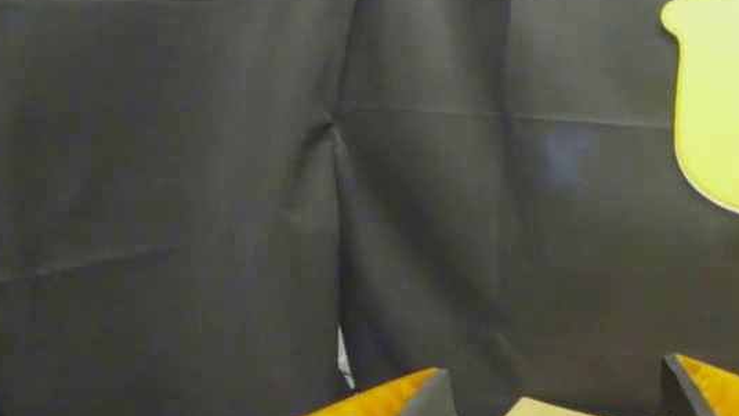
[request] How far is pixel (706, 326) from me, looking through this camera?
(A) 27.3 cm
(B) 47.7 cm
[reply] B
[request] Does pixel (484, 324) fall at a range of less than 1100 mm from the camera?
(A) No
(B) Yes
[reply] B
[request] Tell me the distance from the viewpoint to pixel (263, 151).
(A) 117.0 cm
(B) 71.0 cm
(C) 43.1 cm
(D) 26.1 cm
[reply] B
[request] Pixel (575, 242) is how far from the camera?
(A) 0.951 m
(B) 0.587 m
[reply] B
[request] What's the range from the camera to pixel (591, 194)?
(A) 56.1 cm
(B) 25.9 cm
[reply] A
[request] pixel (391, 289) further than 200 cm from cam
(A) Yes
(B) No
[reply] B
